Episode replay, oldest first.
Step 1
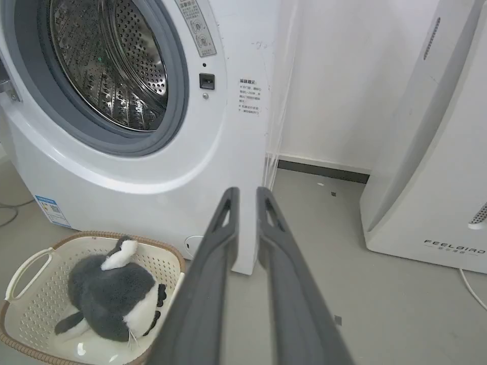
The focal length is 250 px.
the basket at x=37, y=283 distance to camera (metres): 0.476
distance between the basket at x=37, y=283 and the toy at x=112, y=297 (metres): 0.159
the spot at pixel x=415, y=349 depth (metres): 0.523
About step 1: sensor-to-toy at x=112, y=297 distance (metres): 0.467
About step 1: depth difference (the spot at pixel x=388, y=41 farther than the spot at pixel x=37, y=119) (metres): 0.185
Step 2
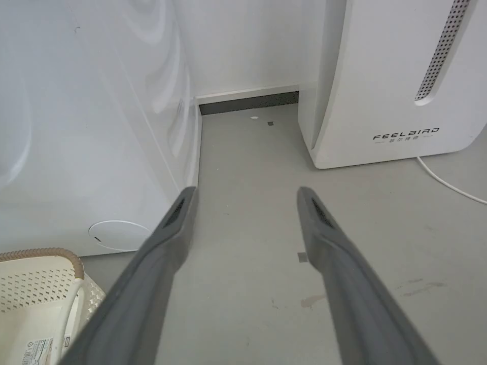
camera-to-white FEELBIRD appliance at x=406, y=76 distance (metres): 0.427
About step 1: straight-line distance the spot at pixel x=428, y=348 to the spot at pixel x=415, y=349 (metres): 0.031
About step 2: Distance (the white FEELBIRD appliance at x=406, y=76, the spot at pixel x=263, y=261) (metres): 0.424
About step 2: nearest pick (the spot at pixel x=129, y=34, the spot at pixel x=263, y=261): spot at pixel x=129, y=34
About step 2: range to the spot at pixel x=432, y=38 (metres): 0.377
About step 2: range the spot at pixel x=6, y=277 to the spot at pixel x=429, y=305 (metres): 0.703
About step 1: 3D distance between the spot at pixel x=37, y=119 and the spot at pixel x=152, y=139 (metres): 0.272
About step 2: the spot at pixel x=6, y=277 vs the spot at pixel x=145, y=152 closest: spot at pixel x=145, y=152
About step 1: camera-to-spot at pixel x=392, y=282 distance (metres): 0.647
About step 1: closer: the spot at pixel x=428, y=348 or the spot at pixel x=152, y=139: spot at pixel x=152, y=139
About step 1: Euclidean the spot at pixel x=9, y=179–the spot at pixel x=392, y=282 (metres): 1.337
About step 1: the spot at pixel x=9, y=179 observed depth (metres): 0.920
